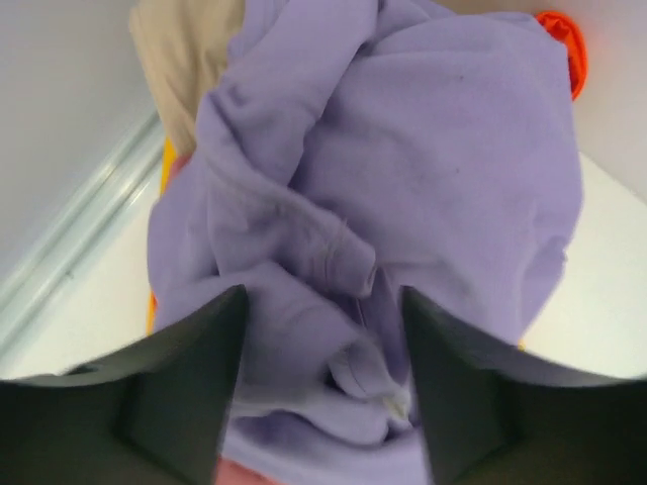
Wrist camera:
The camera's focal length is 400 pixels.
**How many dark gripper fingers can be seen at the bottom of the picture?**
Two fingers

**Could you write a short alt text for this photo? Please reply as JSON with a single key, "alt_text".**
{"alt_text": "Two dark gripper fingers reaching over a crumpled heap of fabric on a pale surface"}

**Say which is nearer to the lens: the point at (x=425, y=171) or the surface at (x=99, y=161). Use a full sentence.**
Looking at the point at (x=425, y=171) and the surface at (x=99, y=161), what sits nearer the lens is the point at (x=425, y=171).

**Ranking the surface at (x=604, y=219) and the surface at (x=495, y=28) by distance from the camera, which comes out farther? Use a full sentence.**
Of the surface at (x=604, y=219) and the surface at (x=495, y=28), the one farther from the camera is the surface at (x=604, y=219).

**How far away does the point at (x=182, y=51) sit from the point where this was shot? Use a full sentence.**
Relative to the camera, the point at (x=182, y=51) sits at a depth of 24.7 centimetres.

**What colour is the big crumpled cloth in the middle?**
The big crumpled cloth is lavender purple.

